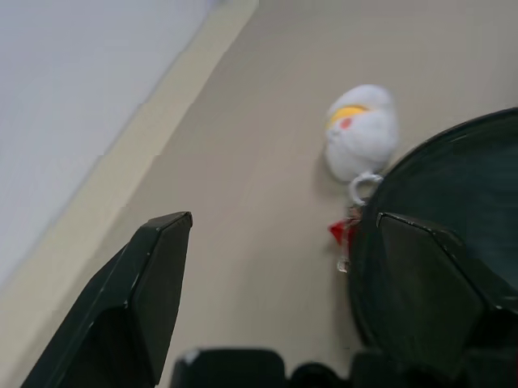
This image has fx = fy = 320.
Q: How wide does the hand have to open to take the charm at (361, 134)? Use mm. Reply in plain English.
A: The charm at (361, 134) is roughly 50 millimeters across.
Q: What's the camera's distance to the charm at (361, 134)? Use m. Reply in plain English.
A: The distance from the camera to the charm at (361, 134) is 0.22 meters.
